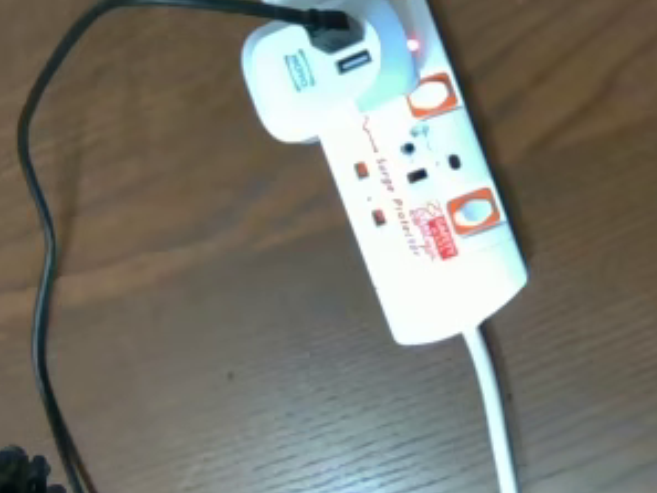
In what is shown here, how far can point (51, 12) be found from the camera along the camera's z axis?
36.9 centimetres

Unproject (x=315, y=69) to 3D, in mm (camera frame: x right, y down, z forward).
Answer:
(-5, -70, 283)

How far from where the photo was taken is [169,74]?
1.175 feet

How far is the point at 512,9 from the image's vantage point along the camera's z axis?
322 mm

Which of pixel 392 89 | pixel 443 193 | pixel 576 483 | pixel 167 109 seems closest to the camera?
pixel 392 89

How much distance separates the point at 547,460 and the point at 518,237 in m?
0.106

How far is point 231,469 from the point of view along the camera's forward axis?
36.9 cm

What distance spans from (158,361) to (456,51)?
0.212 meters

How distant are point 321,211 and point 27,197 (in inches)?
6.13

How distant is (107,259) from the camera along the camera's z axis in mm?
373

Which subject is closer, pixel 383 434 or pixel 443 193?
pixel 443 193

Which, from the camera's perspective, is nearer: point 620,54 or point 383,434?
point 620,54

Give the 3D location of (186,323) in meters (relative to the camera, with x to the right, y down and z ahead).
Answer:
(-0.070, 0.038, 0.367)

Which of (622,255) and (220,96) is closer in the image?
(622,255)

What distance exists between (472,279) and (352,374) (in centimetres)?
8.1

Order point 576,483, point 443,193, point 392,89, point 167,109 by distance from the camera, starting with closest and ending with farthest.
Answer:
point 392,89 < point 443,193 < point 576,483 < point 167,109

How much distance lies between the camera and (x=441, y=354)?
1.119 ft

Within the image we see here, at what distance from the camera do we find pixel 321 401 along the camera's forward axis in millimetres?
355

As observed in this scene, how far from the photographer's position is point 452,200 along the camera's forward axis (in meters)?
0.310

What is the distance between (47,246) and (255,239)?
0.111 m

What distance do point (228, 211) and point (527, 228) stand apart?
14.4 cm

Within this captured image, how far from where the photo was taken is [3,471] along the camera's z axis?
0.296ft

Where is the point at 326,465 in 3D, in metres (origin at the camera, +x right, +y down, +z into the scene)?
(0.000, 0.108, 0.358)
